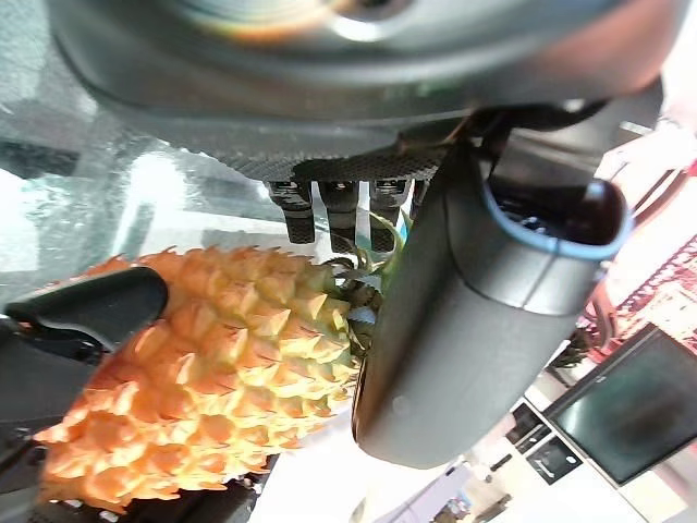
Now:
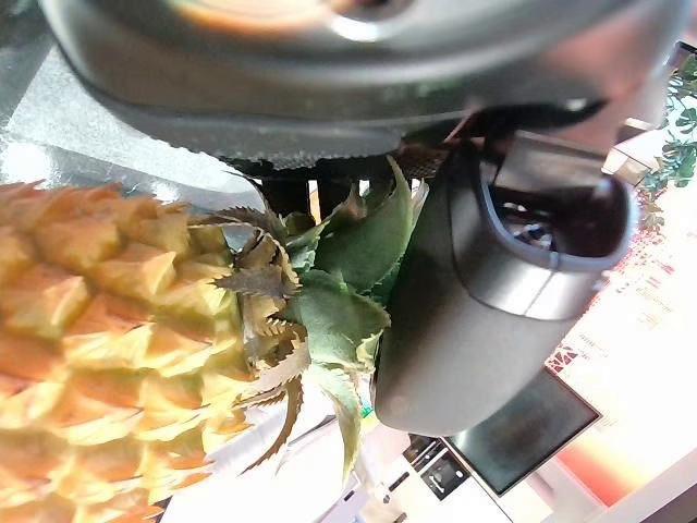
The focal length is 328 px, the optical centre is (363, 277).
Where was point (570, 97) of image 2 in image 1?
on the gripper
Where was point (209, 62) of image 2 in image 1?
on the gripper
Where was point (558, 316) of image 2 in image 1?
on the gripper
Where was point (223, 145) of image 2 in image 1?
on the gripper
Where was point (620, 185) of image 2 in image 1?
on the gripper
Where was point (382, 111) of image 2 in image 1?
on the gripper
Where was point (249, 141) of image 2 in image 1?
on the gripper
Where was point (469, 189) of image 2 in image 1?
on the gripper
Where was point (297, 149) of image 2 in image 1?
on the gripper
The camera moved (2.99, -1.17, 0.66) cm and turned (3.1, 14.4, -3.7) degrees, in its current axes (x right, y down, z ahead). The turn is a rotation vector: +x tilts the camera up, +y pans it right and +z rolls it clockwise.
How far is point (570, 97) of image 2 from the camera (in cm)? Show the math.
Same point in image 1: it moves with the camera, so can't triangulate
Estimated depth ≈ 4.8 cm
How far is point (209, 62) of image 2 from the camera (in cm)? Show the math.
Same point in image 1: it moves with the camera, so can't triangulate
Estimated depth ≈ 4.6 cm
